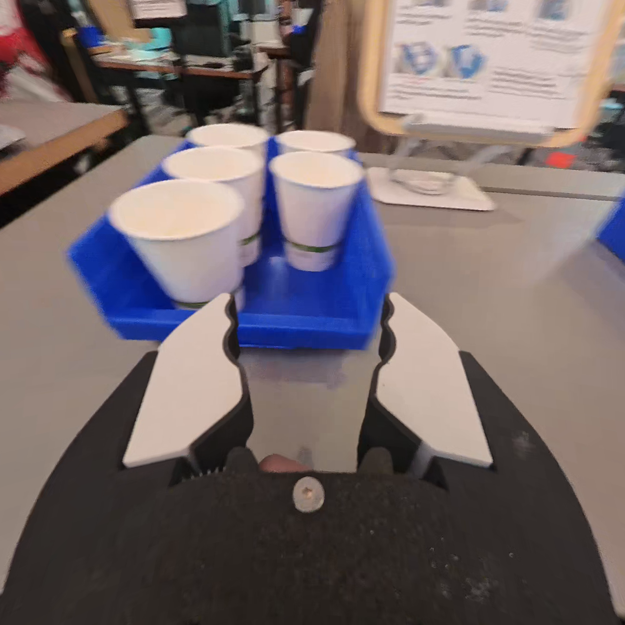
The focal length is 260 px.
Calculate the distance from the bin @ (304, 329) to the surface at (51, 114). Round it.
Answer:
29 inches.
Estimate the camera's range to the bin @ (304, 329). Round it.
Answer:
8 inches.
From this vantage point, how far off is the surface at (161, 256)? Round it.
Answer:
7 inches.
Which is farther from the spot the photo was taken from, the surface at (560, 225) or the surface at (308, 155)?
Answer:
The surface at (560, 225).
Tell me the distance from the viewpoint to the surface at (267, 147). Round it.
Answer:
14 inches.
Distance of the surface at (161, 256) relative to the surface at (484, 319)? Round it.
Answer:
13 inches.
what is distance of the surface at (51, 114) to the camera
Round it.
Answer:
21 inches.
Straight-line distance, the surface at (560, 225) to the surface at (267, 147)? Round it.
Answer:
20 inches.
